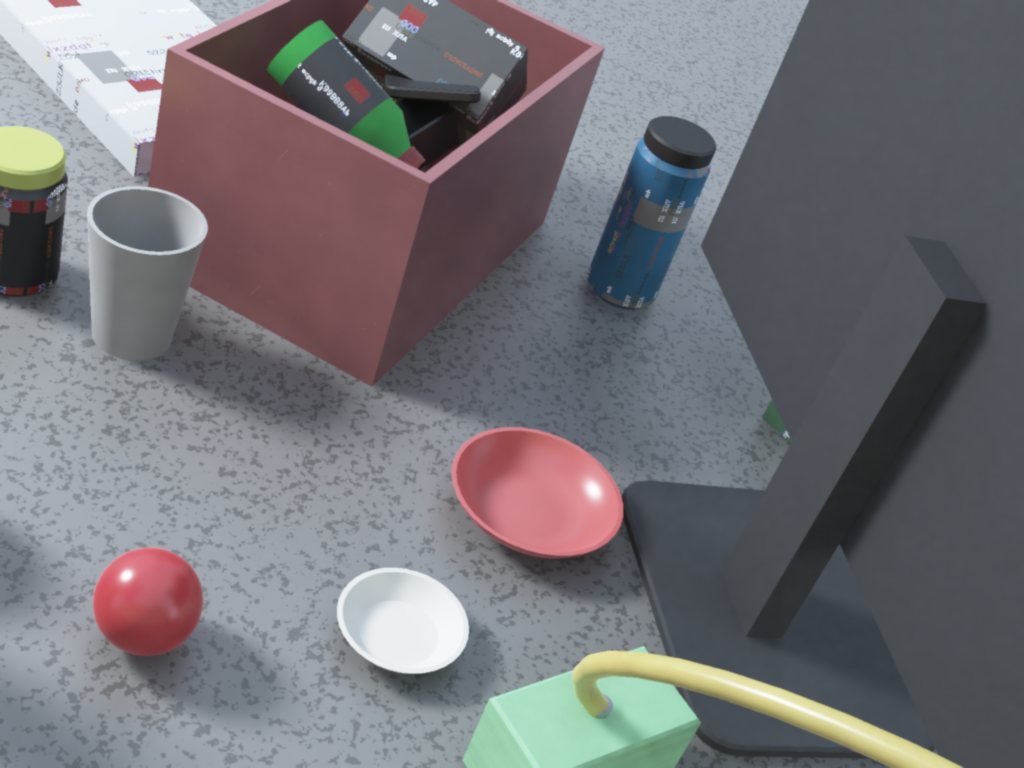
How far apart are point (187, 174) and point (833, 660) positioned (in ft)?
1.75

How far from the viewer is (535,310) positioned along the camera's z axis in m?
1.09

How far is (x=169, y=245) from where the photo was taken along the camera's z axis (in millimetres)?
920

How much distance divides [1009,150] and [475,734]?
16.15 inches

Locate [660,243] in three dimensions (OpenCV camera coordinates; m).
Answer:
(0.117, -0.110, 1.082)

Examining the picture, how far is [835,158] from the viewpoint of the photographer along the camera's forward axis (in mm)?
869

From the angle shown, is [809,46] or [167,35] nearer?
[809,46]

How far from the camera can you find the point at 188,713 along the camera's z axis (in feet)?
2.36

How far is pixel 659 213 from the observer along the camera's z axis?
1064mm

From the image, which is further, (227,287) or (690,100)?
(690,100)

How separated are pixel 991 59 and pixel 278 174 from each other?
44.6 cm

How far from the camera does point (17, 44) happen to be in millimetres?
1164

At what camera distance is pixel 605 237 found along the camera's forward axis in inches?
43.52

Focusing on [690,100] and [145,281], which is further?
[690,100]

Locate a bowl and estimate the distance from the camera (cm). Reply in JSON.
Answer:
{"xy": [402, 620], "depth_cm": 80.3}

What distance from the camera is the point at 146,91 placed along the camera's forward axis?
1119 mm

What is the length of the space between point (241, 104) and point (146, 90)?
26.4cm

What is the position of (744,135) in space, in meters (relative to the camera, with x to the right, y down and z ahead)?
(0.244, -0.261, 1.445)

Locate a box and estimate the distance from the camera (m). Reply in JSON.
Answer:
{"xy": [441, 55], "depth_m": 1.016}
